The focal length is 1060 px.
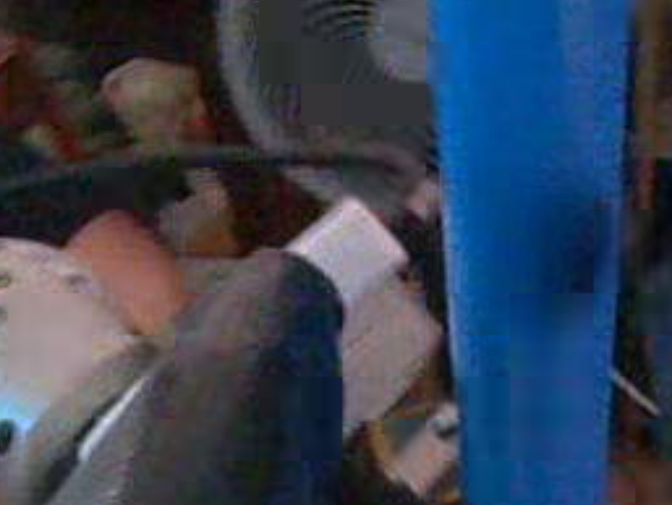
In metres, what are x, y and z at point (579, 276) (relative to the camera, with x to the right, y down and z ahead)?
(0.024, 0.002, 0.101)

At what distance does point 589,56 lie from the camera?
0.297 ft

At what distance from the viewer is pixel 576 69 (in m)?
0.090

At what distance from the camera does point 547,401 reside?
10.9 cm

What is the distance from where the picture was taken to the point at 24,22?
1.094m

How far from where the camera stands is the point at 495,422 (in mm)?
113

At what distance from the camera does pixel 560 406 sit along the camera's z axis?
0.110 metres

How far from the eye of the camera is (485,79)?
9.0cm

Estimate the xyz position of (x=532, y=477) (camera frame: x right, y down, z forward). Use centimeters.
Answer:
(2.2, 2.5, 11.3)

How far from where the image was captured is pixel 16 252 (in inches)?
10.82

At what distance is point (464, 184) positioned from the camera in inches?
3.73

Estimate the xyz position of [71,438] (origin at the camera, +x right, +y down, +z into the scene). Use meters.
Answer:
(-0.059, 0.042, 0.244)
